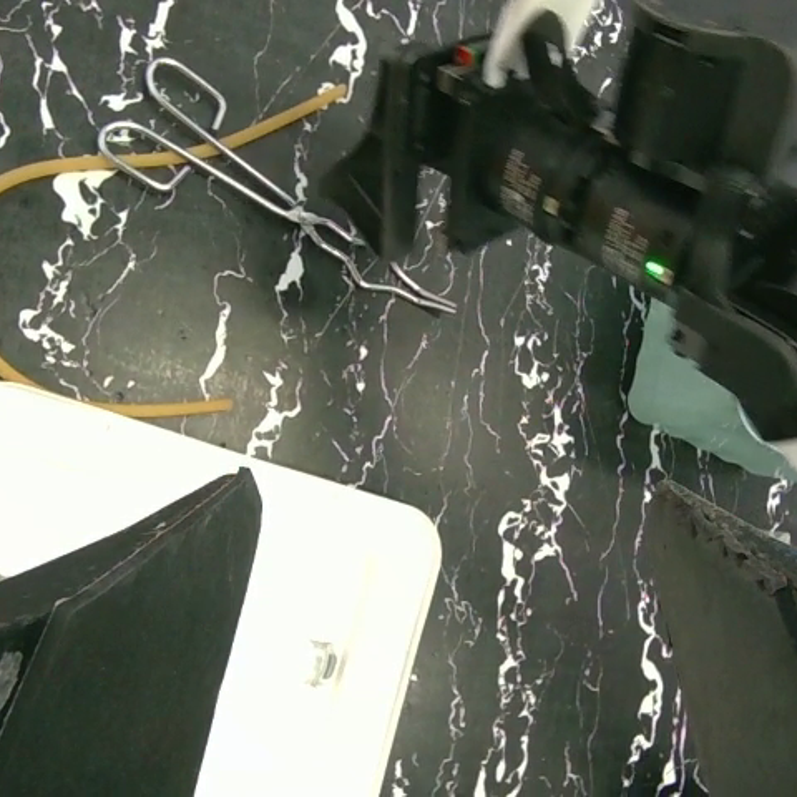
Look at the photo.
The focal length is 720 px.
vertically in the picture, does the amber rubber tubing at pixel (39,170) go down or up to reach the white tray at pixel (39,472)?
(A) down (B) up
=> (A) down
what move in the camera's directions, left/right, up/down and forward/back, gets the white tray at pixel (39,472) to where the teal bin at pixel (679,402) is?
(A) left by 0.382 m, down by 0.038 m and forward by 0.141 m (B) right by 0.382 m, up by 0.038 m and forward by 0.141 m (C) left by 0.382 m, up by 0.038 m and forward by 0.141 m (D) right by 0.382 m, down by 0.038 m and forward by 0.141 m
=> (B) right by 0.382 m, up by 0.038 m and forward by 0.141 m
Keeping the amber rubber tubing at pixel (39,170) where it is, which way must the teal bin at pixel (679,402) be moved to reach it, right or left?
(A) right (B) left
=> (B) left
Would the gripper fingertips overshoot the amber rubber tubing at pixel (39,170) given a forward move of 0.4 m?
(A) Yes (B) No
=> (A) Yes
